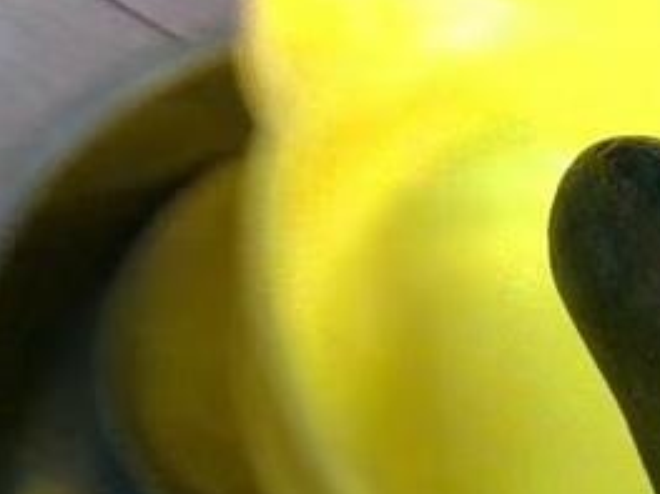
[request] Find the real distance, not the image one, between the spot at <420, 447> and the spot at <641, 189>. Use a full sentence.
[reply] In the real scene, the spot at <420, 447> and the spot at <641, 189> are separated by 42 mm, point to point.
[request] Could you work out the distance between the spot at <390, 84> and the spot at <430, 11>? Use a full sentence.
[reply] The distance separating the spot at <390, 84> and the spot at <430, 11> is roughly 15 mm.
[request] Between the spot at <362, 272> and the spot at <641, 189>, what's closest to the camera? Use a full sentence.
[reply] Of the spot at <362, 272> and the spot at <641, 189>, nearest the camera position is the spot at <641, 189>.
[request] Is the spot at <390, 84> at less than 73 mm from the camera? Write 1 for yes and 0 for no.
[reply] 0
[request] how far the spot at <69, 475> from the spot at <362, 272>
Use a full sentence.
[reply] The actual distance between the spot at <69, 475> and the spot at <362, 272> is close to 47 mm.
[request] How far is the spot at <430, 11> from where the picture was taken? Use a full sentence.
[reply] The distance between the lens and the spot at <430, 11> is 155 mm.
